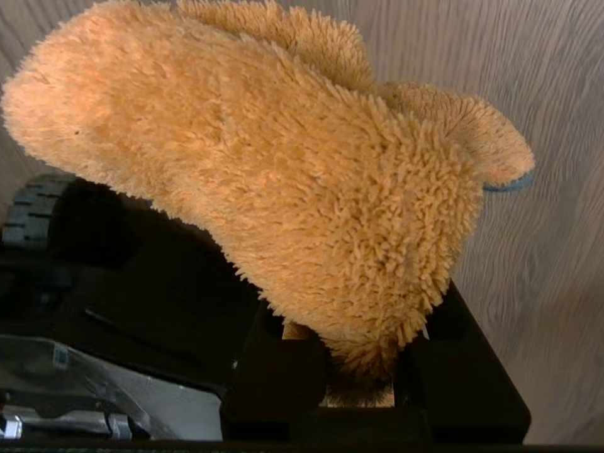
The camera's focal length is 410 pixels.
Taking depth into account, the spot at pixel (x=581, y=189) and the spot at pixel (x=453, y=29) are 242 millimetres apart.
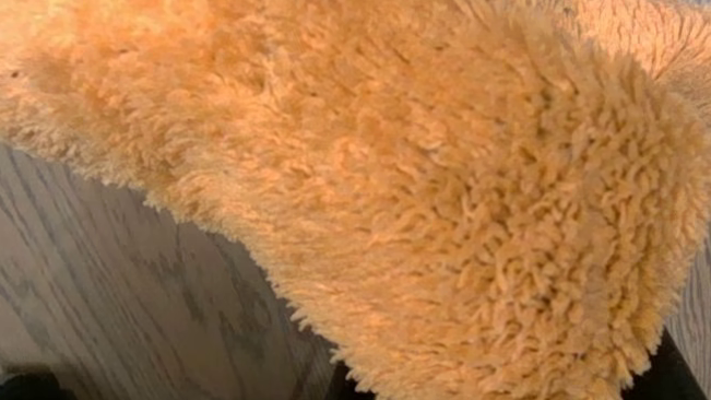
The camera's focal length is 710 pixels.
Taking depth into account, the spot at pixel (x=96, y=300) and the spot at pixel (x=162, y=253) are 65 millimetres apart.
